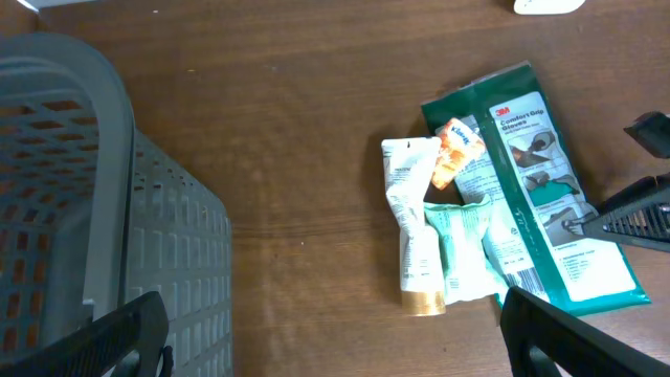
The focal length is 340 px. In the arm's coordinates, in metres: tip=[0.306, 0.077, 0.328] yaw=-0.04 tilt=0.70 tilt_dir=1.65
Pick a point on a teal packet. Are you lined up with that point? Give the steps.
Teal packet: pixel (568, 267)
Going straight down, the gripper lands at: (362, 279)
Error right in the picture ~ 0.238 m
Error up in the picture ~ 0.016 m
Picture right, in the arm's axes = (cos(yaw), sin(yaw)) = (cos(-0.04), sin(-0.04)) = (0.999, -0.040)
Picture up, in the arm's axes = (-sin(yaw), cos(yaw)) = (0.040, 0.999)
Move = error right * picture right + error up * picture up = 0.238 * (0.999, -0.040) + 0.016 * (0.040, 0.999) = (0.238, 0.006) m
Goal = tip + move = (0.306, 0.077) + (0.238, 0.006) = (0.544, 0.083) m
Length of the move = sqrt(0.238**2 + 0.006**2) = 0.238 m
Lined up (within 0.02 m)? 0.238 >= 0.02, so no
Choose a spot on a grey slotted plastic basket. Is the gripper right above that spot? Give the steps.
Grey slotted plastic basket: pixel (115, 225)
Going straight down, the gripper lands at: (362, 279)
Error right in the picture ~ -0.112 m
Error up in the picture ~ 0.031 m
Picture right, in the arm's axes = (cos(yaw), sin(yaw)) = (cos(-0.04), sin(-0.04)) = (0.999, -0.040)
Picture up, in the arm's axes = (-sin(yaw), cos(yaw)) = (0.040, 0.999)
Move = error right * picture right + error up * picture up = -0.112 * (0.999, -0.040) + 0.031 * (0.040, 0.999) = (-0.111, 0.035) m
Goal = tip + move = (0.306, 0.077) + (-0.111, 0.035) = (0.195, 0.112) m
Length of the move = sqrt((-0.111)**2 + 0.035**2) = 0.116 m
Lined up (within 0.02 m)? 0.116 >= 0.02, so no
